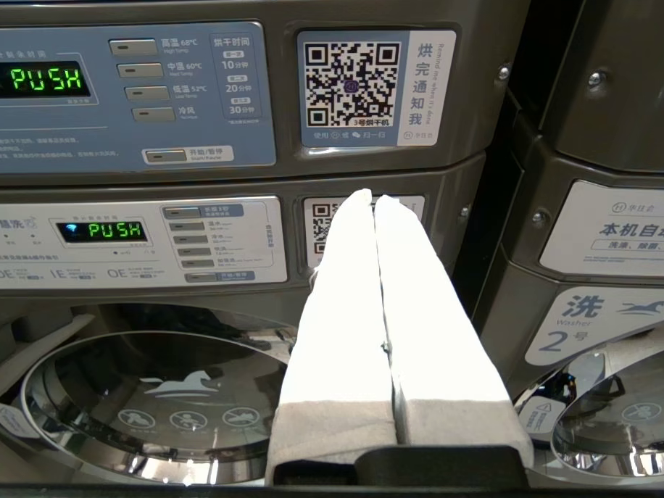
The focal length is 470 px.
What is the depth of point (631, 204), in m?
0.389
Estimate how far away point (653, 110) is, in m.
0.328
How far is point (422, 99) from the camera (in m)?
0.325
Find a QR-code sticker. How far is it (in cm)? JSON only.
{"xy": [349, 67], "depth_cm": 30.5}
